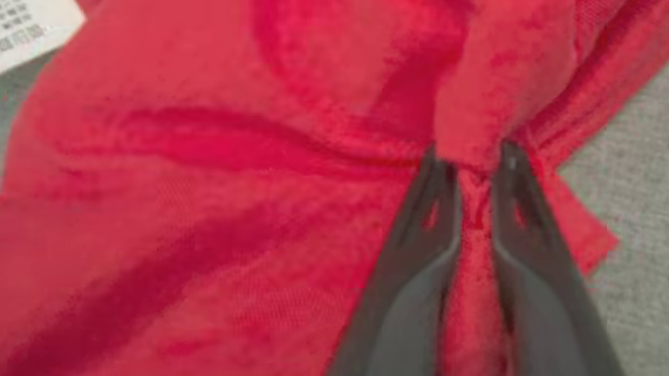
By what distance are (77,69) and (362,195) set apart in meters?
0.058

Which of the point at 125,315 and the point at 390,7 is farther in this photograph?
the point at 125,315

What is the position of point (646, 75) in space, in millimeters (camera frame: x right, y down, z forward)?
(64, -23, 107)

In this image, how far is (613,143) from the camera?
10.7 centimetres

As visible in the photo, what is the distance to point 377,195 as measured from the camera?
0.109 m

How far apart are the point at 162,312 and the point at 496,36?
0.080 metres

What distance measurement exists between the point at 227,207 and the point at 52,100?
39 mm

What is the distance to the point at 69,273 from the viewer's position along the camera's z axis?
4.47 inches

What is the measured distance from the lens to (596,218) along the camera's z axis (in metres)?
0.103

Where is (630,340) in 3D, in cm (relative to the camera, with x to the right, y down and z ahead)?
(5.2, 2.8, 9.7)

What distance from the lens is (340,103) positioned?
10.5cm

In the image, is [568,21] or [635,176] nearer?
[568,21]

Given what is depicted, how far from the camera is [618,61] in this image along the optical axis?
0.335ft

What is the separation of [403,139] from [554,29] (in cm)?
3.5

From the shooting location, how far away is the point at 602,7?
88 mm

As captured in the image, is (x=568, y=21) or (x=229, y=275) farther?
(x=229, y=275)

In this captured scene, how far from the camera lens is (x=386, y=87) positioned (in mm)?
98

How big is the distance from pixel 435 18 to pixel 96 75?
64 mm

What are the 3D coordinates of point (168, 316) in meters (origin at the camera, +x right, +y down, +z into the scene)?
(-0.030, 0.024, 0.117)

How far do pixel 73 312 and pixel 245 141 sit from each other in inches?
1.64

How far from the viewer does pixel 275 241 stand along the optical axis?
0.114 meters
